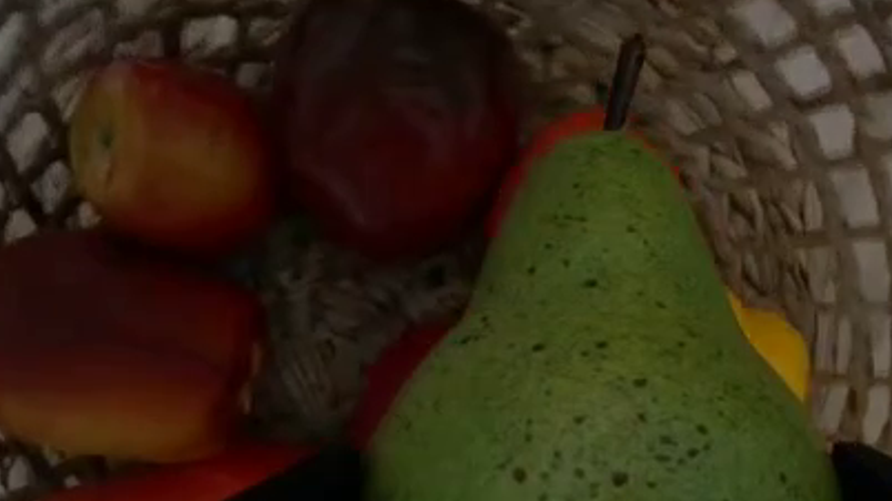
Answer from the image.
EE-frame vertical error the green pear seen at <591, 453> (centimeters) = 1.6 up
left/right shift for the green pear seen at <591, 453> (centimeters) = 0.4 to the left
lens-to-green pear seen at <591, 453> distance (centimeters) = 8.5
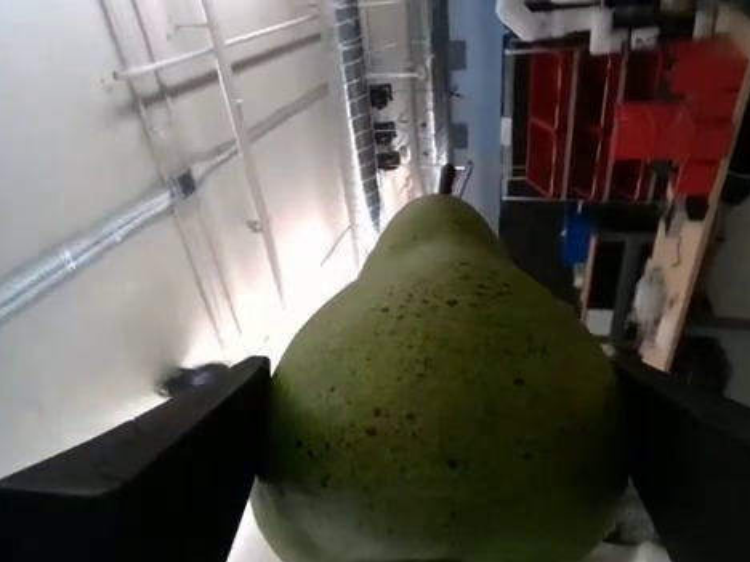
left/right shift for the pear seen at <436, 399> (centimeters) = 0.4 to the left
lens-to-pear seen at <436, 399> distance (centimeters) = 8.1
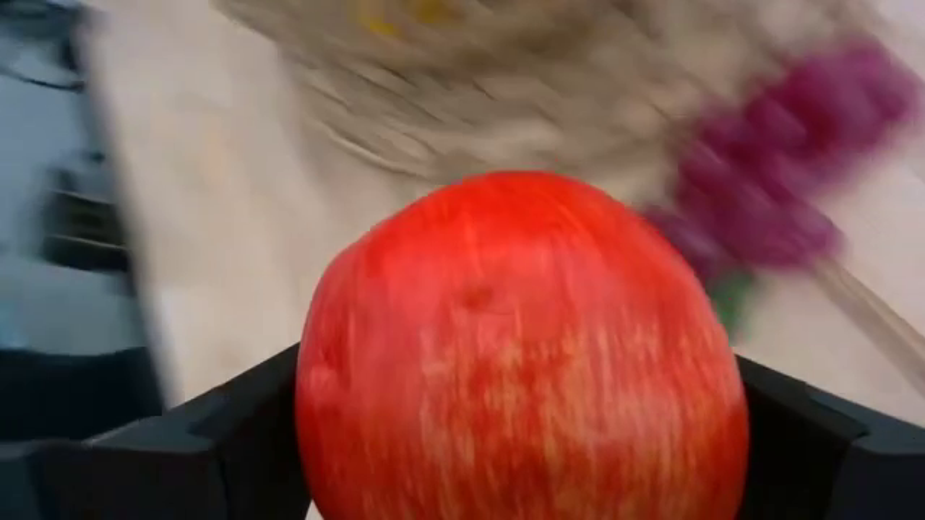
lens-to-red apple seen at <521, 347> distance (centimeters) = 6.0
